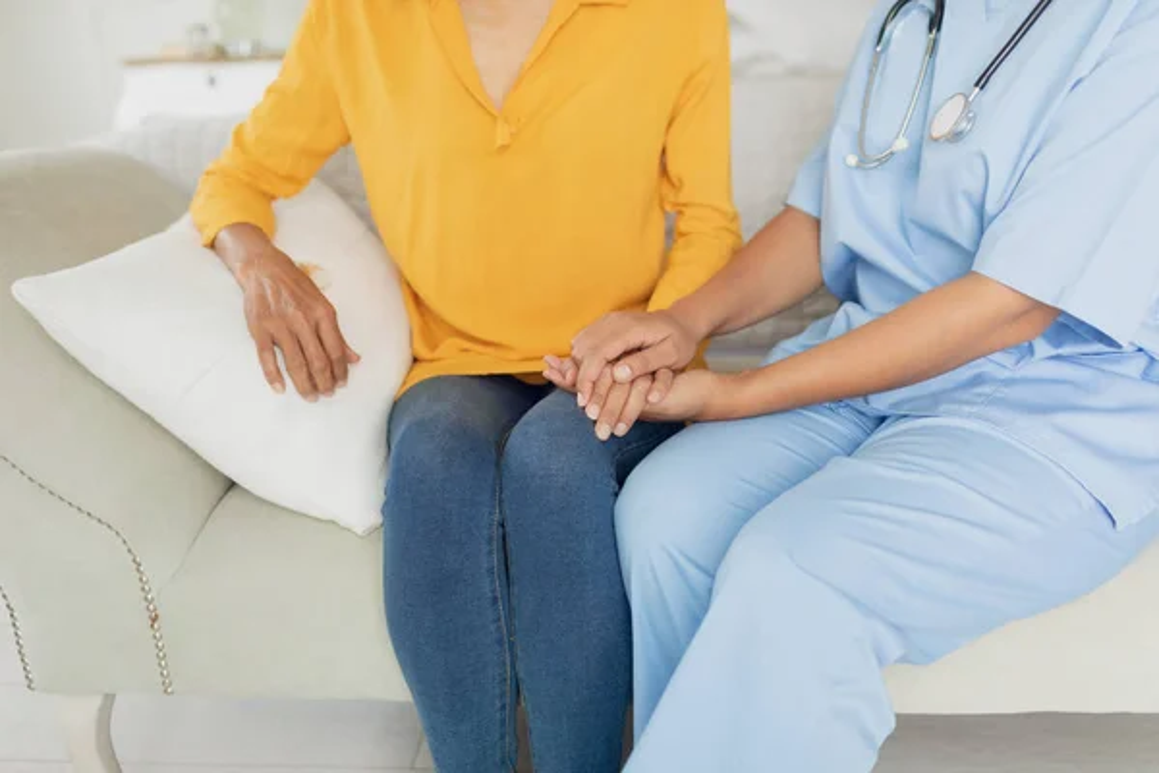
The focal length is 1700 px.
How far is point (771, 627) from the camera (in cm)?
152.0
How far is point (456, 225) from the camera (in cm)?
190.5
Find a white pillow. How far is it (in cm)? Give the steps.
Position in the image: (217, 364)
Endpoints: (24, 279), (387, 418)
Size in the image = √((387 − 24)² + (418 − 279)²) = 389 px
Actual size ≈ 42.0 cm
Distance = focal length × actual size / size in the image = 1700 × 42.0 / 389 = 183.5 cm
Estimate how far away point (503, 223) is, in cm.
190.2
